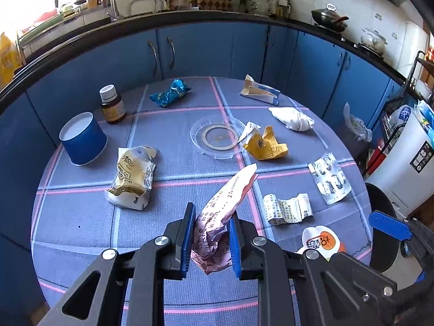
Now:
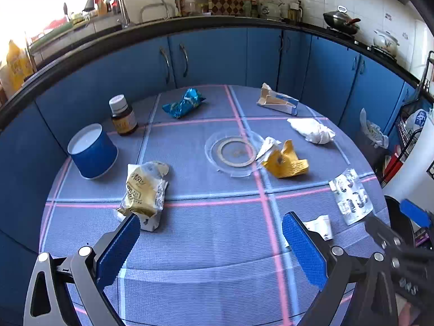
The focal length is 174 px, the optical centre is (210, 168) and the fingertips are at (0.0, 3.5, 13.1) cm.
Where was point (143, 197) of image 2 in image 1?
[133, 178]
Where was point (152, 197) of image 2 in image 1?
[141, 177]
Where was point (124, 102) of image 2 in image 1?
[114, 91]
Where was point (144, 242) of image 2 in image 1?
[134, 220]
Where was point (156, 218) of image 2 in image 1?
[145, 197]
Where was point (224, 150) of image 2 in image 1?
[208, 135]
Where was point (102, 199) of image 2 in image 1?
[92, 183]
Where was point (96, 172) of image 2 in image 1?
[87, 158]
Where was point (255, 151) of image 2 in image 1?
[237, 136]
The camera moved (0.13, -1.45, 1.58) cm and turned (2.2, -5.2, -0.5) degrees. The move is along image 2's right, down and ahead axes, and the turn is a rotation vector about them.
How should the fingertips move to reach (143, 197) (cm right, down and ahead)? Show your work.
In image 1: (133, 178)
Lens distortion: too large to triangulate
Depth by eye: about 18.0 cm
Right of the camera: about -7.5 cm
Down from the camera: about 3.3 cm
Offset = (right, down, depth) - fingertips = (-7.5, 3.3, 18.0) - (0.0, 3.5, 13.1) = (-7.5, -0.2, 4.9) cm
Between the fingers? no
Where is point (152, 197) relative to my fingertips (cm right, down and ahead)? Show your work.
In image 1: (141, 177)
Lens distortion: small
Corrected for the turn = (141, 177) rotated by (-2.2, 5.2, 0.5) degrees = (158, 183)
Parallax in y = 183 - 197 = -14 px
Pixels from centre = 183 - 168 = 15 px
Depth = (focal length * move down - pixels from centre * move ahead) / parallax = (174 * (-1.45) - 15 * 1.58) / (-14) = (-252.3 - 23.7) / (-14) = -276 / (-14) = 19.7 cm
Right of the camera: about -7.0 cm
Down from the camera: about 3.5 cm
Offset = (right, down, depth) - fingertips = (-7.0, 3.5, 19.7) - (0.0, 3.5, 13.1) = (-7.0, 0.0, 6.6) cm
Between the fingers? no
